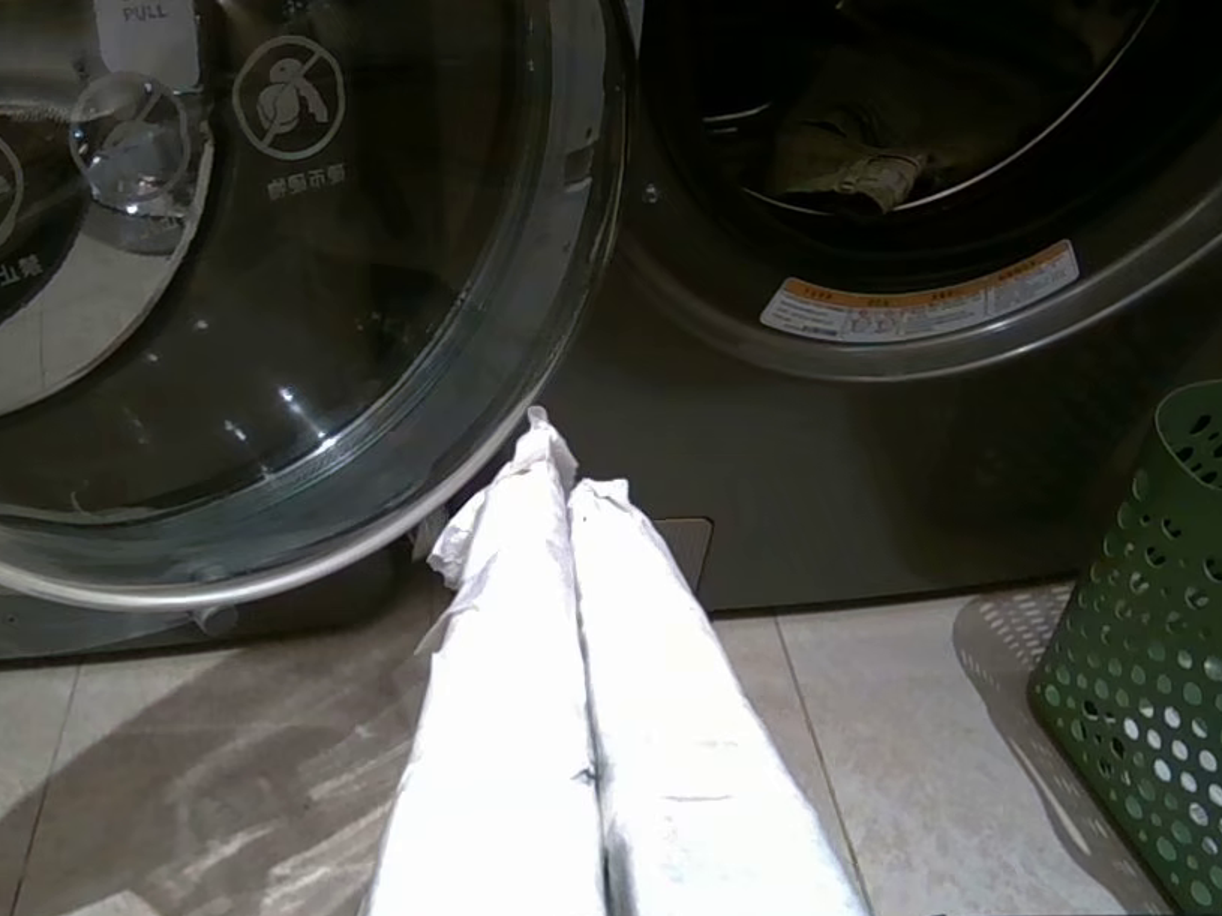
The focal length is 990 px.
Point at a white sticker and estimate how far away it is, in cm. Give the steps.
Location: (816, 312)
Edges: (760, 321), (1077, 277)
Size in pixels = √((1077 − 760)² + (321 − 277)²) = 320 px
True size ≈ 23.4 cm
Distance from the camera = focal length × true size / size in pixels = 990 × 23.4 / 320 = 72.4 cm
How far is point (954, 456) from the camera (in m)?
0.83
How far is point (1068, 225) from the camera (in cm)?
69.9
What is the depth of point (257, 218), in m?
0.64
